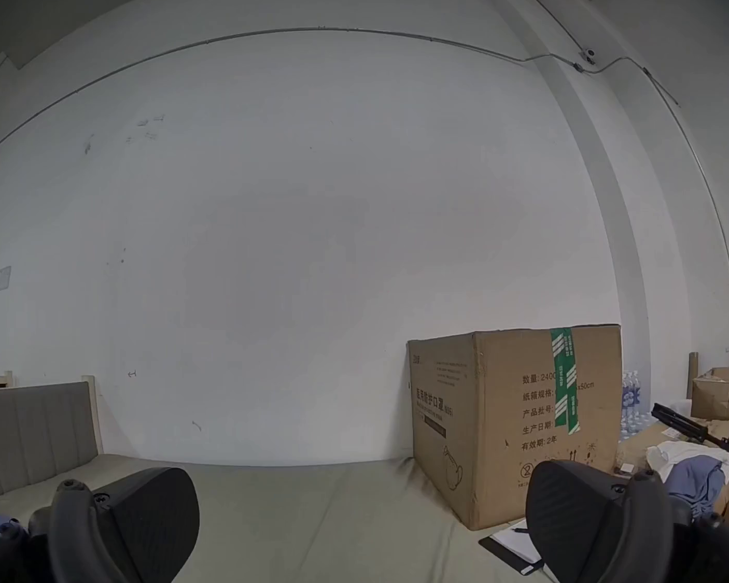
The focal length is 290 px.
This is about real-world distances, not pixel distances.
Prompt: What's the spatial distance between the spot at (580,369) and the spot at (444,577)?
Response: 0.602 m.

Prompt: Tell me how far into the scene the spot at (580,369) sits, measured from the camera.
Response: 0.628 m.

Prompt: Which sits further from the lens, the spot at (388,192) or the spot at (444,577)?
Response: The spot at (388,192).

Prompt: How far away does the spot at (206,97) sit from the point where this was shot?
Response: 1.382 m.

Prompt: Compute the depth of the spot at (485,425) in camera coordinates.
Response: 0.578 m.

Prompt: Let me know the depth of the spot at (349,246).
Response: 1.275 m.

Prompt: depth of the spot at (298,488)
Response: 0.812 m.

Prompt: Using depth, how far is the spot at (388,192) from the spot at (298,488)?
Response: 1.288 m.

